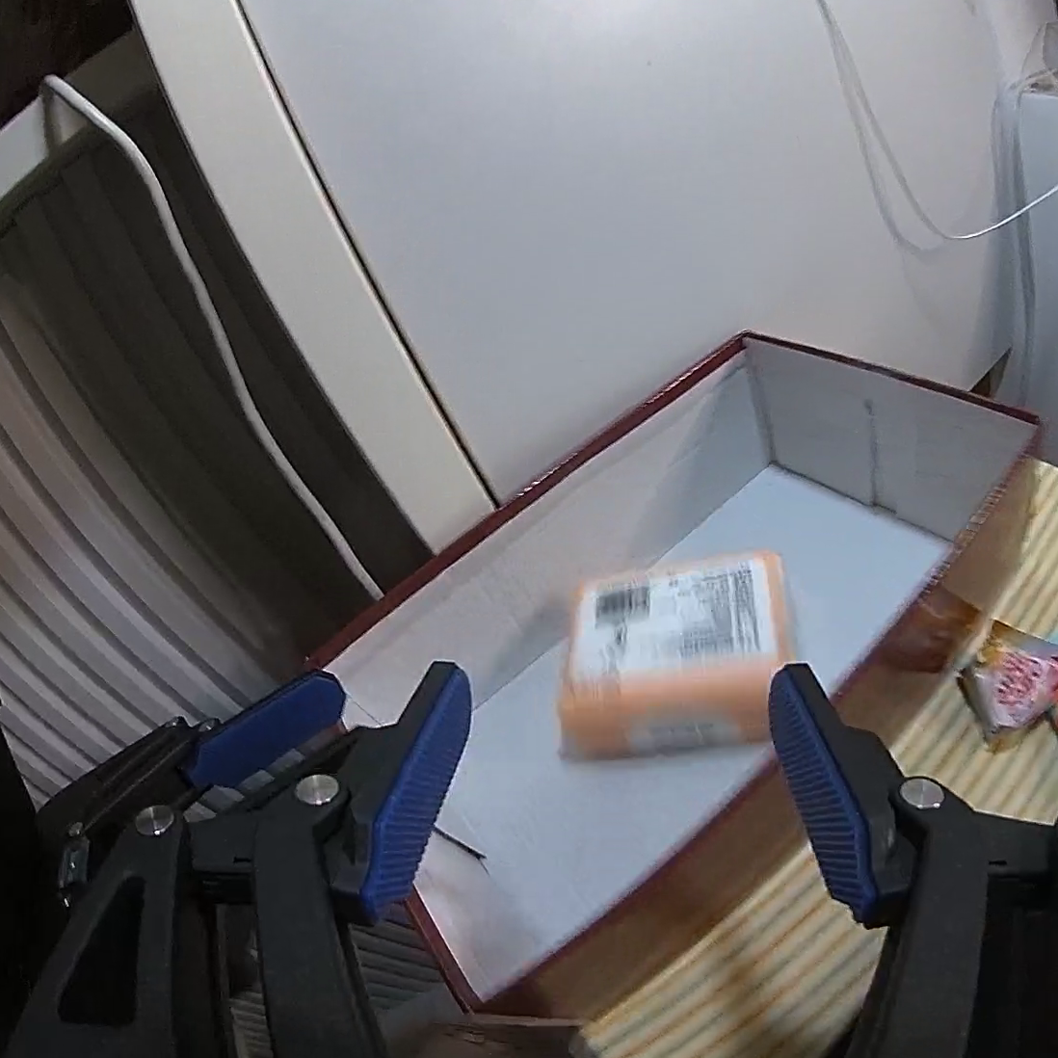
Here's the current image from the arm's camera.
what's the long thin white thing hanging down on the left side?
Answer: a white cable
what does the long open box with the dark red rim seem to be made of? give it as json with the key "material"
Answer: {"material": "cardboard"}
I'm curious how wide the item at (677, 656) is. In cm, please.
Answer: 10.2cm
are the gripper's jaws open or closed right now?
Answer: open
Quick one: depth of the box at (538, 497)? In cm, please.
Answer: 28.9cm
